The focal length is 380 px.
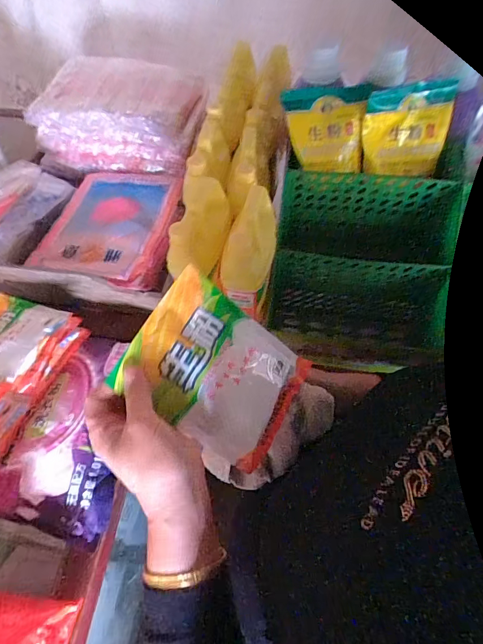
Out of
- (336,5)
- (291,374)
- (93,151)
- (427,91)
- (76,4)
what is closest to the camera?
(291,374)

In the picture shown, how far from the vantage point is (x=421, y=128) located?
52.6 centimetres

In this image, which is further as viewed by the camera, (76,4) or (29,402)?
(76,4)

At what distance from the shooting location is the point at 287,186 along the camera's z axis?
560 mm

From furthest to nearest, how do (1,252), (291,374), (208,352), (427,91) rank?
(1,252) > (427,91) > (291,374) > (208,352)

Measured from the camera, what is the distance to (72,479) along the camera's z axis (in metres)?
0.477

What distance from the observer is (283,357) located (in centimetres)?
40.1

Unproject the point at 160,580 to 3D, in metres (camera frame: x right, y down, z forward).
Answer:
(-0.057, 0.182, 0.267)

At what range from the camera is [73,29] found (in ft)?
3.944

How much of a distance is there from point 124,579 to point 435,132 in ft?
2.973

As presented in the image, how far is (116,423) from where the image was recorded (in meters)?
0.308

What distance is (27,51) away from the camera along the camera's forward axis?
1.405 meters

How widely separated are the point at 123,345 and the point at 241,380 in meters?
0.285

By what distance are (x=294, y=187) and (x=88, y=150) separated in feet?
1.587

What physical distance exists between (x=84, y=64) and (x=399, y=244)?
696mm

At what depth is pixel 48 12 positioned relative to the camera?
1.180 m

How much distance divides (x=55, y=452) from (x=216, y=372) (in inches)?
10.95

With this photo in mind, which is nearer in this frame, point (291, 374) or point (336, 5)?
point (291, 374)

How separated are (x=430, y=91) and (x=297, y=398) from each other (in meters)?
0.447

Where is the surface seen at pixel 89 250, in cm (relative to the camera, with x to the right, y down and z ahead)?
(-27.0, -12.6, 67.3)

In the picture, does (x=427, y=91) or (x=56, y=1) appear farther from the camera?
(x=56, y=1)

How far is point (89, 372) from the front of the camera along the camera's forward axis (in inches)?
22.04

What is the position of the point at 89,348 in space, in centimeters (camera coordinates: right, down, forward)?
(-23.7, 4.1, 59.0)
